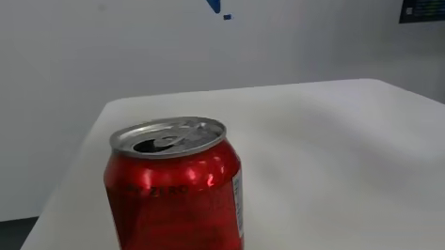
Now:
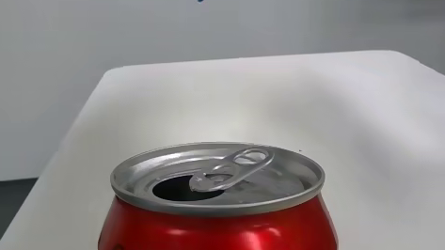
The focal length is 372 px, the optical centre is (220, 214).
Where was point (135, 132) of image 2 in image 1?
hidden
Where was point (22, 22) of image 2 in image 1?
[17, 68]
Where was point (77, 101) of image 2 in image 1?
[69, 142]
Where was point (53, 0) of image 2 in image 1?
[47, 47]
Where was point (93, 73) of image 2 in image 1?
[85, 115]
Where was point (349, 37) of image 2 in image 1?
[327, 75]
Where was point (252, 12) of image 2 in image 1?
[236, 55]
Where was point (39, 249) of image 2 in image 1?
[68, 244]
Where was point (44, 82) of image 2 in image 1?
[37, 124]
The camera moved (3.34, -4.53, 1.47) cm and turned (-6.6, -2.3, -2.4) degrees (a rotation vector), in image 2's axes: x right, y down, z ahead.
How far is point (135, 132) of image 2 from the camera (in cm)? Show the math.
In image 1: hidden, so can't triangulate
Estimated depth ~ 49.8 cm
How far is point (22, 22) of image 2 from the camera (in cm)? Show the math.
In image 1: (17, 68)
Lens distortion: small
Without the rotation = (17, 68) rotated by (6.6, 2.3, 2.4) degrees = (33, 11)
Parallax in x = 33 - 22 = 11 px
Pixels from centre = 33 - 220 = -187 px
Depth = (focal length * move right - pixels from centre * move ahead) / parallax = (372 * 3.34 - (-187) * 1.47) / 11 = (1242.48 - (-274.89)) / 11 = 1517.37 / 11 = 137.9 cm
